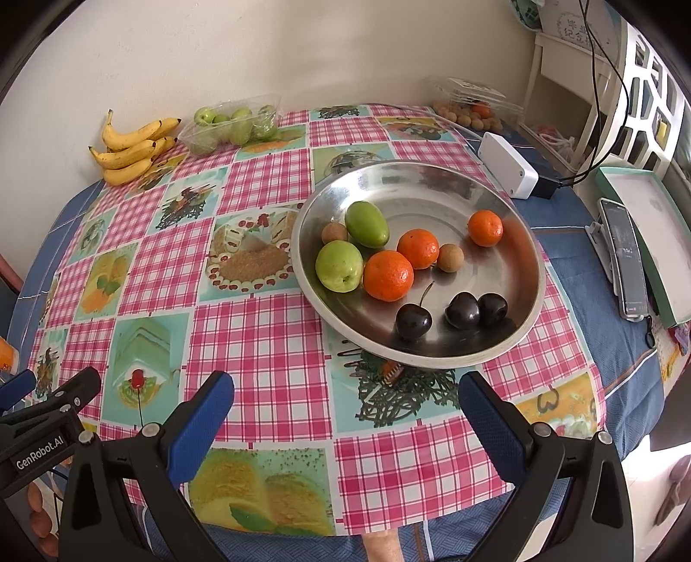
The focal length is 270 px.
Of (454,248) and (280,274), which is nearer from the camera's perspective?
(454,248)

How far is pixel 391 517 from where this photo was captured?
13.0 centimetres

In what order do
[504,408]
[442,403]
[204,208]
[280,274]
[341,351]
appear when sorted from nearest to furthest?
[504,408], [442,403], [341,351], [280,274], [204,208]

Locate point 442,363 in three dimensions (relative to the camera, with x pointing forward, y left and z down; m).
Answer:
(0.156, -0.062, 0.042)

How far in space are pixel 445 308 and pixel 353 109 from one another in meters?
0.443

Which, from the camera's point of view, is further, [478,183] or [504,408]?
[478,183]

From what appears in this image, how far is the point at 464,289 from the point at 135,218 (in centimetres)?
46.4

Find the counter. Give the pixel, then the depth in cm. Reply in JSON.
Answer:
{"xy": [258, 346], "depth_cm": 20.3}

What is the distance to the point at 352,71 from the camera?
389 millimetres

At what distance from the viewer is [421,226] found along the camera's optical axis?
0.260 metres

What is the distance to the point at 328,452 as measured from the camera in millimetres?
158

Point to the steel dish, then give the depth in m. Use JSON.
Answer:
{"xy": [510, 328], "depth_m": 0.174}

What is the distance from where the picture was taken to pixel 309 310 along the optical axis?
217 millimetres

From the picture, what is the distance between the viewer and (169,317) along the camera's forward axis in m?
0.220

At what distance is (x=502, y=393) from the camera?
170 mm

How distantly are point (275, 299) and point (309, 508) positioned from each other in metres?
0.169

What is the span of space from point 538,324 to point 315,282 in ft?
0.675

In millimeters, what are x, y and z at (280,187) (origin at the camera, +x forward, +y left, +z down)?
(306, 79, -138)

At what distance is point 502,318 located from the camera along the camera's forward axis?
190 mm
